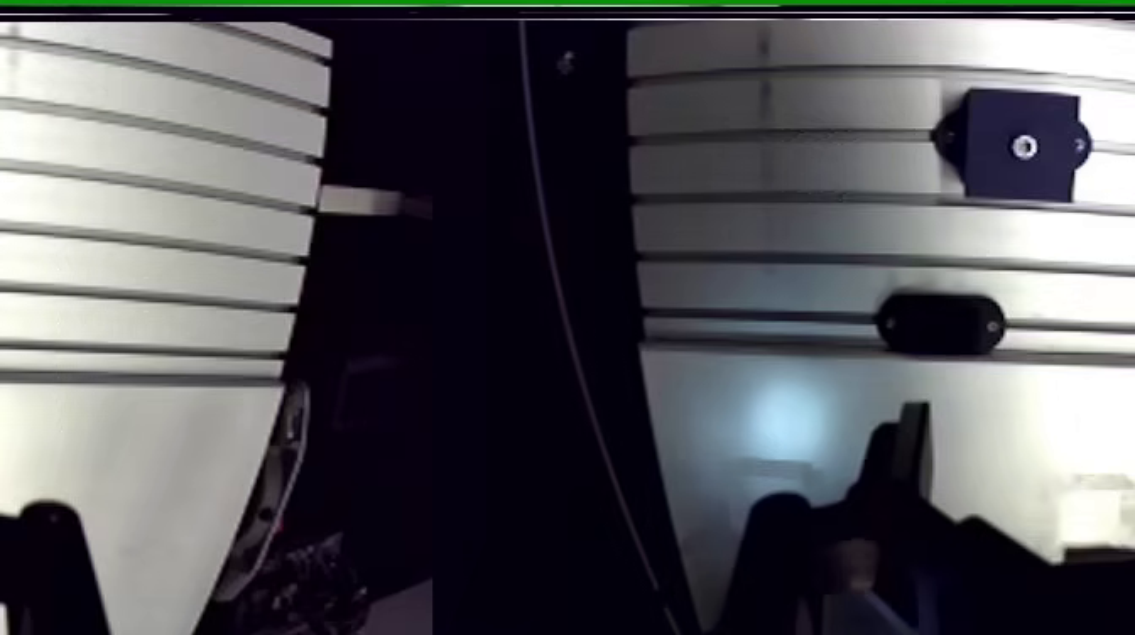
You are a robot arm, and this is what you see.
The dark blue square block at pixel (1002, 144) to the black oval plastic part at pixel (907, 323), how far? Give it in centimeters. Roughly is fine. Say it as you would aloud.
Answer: thirteen centimetres
